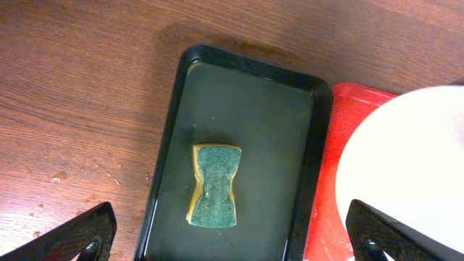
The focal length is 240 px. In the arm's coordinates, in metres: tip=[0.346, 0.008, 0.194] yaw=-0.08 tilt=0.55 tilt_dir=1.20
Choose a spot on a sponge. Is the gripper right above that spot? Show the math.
Sponge: at (216, 156)
Going straight down, the gripper lands at: (204, 170)
Gap right in the picture ≈ 0.013 m
Gap up in the picture ≈ 0.015 m
Picture right, in the arm's axes = (cos(yaw), sin(yaw)) = (cos(-0.08), sin(-0.08)) = (0.997, -0.080)
Picture up, in the arm's axes = (-sin(yaw), cos(yaw)) = (0.080, 0.997)
Move = gap right · picture right + gap up · picture up = 0.013 · (0.997, -0.080) + 0.015 · (0.080, 0.997) = (0.014, 0.014) m
New position = tip + move = (0.346, 0.008) + (0.014, 0.014) = (0.360, 0.022) m
Length of the move = √(0.014² + 0.014²) = 0.01980 m
Lined up (within 0.02 m)? 0.01980 < 0.02, so yes
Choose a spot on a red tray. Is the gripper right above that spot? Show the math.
Red tray: at (358, 98)
Going straight down, the gripper lands at: (204, 170)
Gap right in the picture ≈ 0.220 m
Gap up in the picture ≈ 0.097 m
Picture right, in the arm's axes = (cos(yaw), sin(yaw)) = (cos(-0.08), sin(-0.08)) = (0.997, -0.080)
Picture up, in the arm's axes = (-sin(yaw), cos(yaw)) = (0.080, 0.997)
Move = gap right · picture right + gap up · picture up = 0.220 · (0.997, -0.080) + 0.097 · (0.080, 0.997) = (0.227, 0.079) m
New position = tip + move = (0.346, 0.008) + (0.227, 0.079) = (0.573, 0.087) m
Length of the move = √(0.227² + 0.079²) = 0.240 m
Lined up (within 0.02 m)? 0.240 ≥ 0.02, so no
